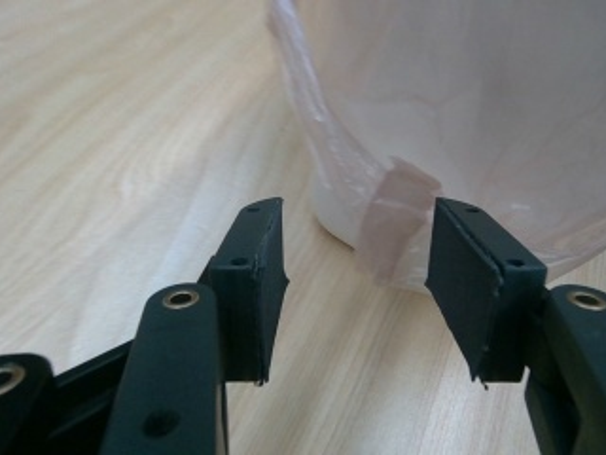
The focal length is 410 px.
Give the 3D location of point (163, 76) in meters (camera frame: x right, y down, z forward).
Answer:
(-0.085, -0.092, 0.256)

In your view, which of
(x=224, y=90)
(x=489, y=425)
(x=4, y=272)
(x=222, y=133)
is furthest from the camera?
(x=224, y=90)

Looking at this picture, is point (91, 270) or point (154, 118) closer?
point (91, 270)

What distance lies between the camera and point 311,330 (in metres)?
0.17

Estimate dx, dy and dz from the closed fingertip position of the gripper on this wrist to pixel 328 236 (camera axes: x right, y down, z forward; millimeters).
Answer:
(-3, 2, 89)

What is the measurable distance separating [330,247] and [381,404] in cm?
7.3

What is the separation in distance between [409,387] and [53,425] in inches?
5.21

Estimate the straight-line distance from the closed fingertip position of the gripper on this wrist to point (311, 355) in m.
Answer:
0.08

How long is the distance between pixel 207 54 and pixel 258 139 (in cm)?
8.5

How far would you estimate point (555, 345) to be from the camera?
67 millimetres

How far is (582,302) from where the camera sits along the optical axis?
71mm

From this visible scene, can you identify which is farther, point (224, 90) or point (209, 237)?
point (224, 90)

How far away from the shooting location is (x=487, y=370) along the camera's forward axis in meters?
0.08

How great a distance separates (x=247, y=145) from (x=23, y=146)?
112mm

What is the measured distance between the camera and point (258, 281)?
8.1 cm

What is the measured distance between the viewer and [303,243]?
19.6 cm

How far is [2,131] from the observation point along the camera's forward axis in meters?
0.22

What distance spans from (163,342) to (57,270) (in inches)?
5.57

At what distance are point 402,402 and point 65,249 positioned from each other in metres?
0.16

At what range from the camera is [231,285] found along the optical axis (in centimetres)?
8.0

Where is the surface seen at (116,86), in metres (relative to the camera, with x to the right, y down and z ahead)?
(-0.109, -0.083, 0.247)

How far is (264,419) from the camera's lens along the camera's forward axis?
15.2 cm

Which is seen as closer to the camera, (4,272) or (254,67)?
(4,272)

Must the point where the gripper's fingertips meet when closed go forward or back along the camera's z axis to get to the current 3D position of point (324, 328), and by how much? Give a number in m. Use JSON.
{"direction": "forward", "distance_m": 0.063}

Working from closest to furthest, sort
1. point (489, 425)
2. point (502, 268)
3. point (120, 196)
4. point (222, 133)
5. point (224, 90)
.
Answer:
point (502, 268), point (489, 425), point (120, 196), point (222, 133), point (224, 90)

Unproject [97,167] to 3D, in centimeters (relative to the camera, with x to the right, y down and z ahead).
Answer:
(-10.3, -3.0, 21.2)

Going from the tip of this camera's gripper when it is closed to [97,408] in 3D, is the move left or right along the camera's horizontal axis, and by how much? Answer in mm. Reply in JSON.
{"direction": "left", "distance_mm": 48}
